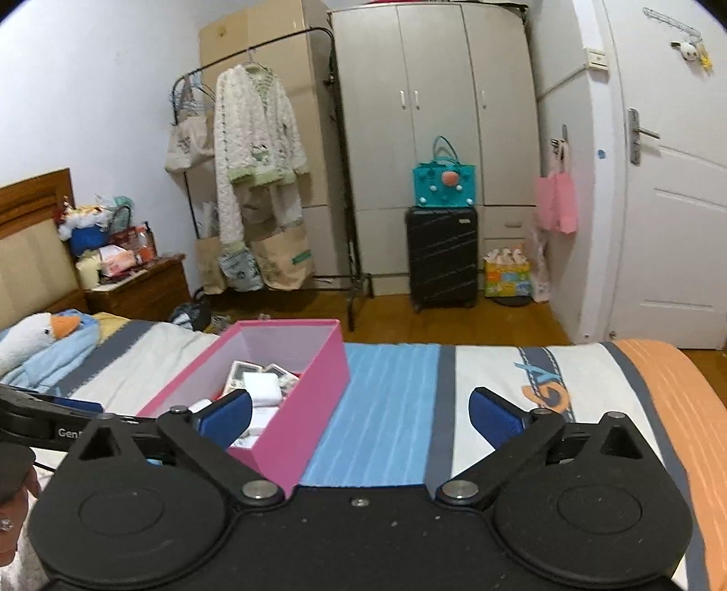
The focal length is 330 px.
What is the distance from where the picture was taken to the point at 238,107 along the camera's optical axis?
120.4 cm

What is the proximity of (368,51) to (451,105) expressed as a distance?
1.737ft

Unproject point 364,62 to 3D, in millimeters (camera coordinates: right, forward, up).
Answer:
(25, 1418, 1322)

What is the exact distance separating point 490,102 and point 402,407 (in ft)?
5.51

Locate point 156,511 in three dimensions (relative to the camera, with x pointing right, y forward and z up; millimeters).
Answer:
(-36, 45, -34)

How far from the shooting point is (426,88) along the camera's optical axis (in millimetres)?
1441

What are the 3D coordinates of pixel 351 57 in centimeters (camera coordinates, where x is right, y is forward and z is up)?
(-4.4, 141.0, 136.2)

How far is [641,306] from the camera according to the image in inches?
43.33

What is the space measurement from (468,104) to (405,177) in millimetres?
537

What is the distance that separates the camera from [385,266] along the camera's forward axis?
1.89 m

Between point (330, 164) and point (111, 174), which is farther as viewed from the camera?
point (330, 164)

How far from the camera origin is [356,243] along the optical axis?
1.89 meters

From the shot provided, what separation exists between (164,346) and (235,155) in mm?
938

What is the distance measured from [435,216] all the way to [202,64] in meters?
1.75

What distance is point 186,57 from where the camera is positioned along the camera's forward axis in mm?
1439

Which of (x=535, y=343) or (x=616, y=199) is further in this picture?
(x=535, y=343)

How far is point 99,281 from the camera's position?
1023 mm

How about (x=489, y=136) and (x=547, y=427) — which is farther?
(x=489, y=136)

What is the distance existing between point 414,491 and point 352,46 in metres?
1.97

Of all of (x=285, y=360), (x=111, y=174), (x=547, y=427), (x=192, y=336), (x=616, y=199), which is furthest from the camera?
(x=111, y=174)

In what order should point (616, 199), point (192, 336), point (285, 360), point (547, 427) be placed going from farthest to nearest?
1. point (616, 199)
2. point (192, 336)
3. point (285, 360)
4. point (547, 427)

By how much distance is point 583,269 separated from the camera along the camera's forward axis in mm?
1190

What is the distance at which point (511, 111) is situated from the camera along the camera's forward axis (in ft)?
4.67
